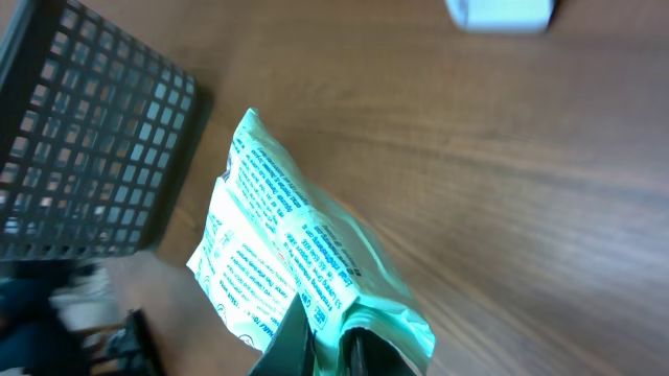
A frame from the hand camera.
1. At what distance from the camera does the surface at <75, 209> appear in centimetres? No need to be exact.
51 centimeters.
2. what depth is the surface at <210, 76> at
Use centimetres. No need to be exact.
67 centimeters.
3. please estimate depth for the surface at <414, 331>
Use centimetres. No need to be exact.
9 centimeters.
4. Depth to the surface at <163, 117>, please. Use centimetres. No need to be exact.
57 centimeters.
